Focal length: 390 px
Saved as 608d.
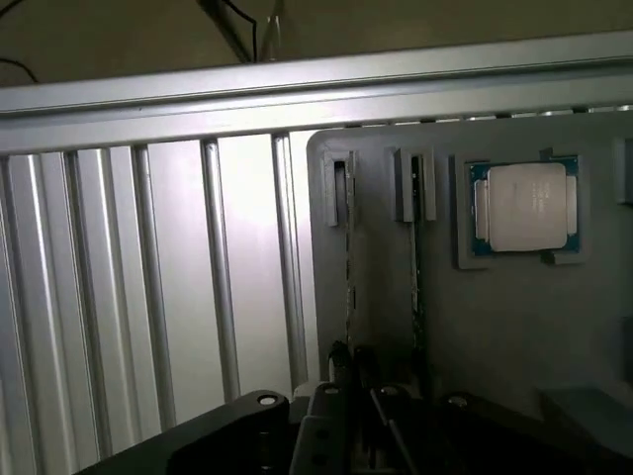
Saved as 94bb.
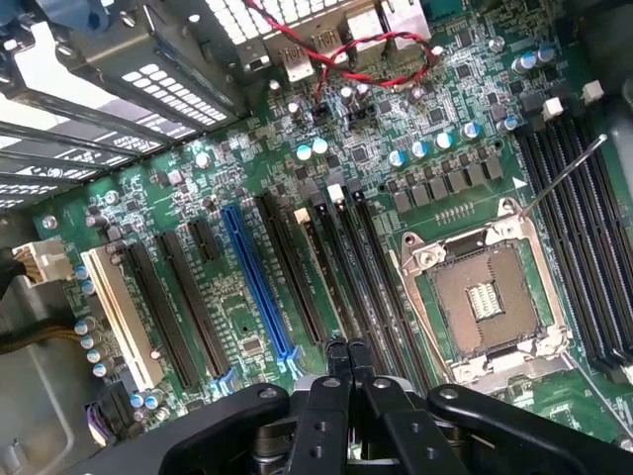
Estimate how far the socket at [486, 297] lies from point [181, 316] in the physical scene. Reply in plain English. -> Somewhere around 177 mm.
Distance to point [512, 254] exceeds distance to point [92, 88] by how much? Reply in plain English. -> I'd say 88 mm.
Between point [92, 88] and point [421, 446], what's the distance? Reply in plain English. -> They're about 140 mm apart.
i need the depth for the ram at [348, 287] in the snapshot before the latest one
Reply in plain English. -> Roughly 191 mm from the viewpoint.
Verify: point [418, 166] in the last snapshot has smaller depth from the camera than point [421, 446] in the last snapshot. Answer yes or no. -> No.
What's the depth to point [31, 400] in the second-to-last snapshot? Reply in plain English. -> Looks like 226 mm.
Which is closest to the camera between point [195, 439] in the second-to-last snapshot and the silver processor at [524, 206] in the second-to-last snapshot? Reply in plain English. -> Point [195, 439] in the second-to-last snapshot, by the look of it.
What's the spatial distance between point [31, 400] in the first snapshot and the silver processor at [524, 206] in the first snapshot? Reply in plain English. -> 292 mm
